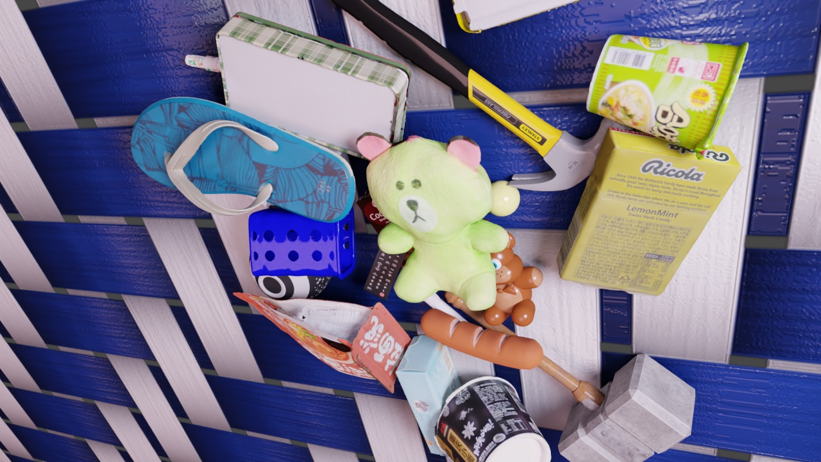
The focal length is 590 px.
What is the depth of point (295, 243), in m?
0.697
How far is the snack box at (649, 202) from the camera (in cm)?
60.1
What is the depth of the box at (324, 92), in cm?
63.8
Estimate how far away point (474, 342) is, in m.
0.715
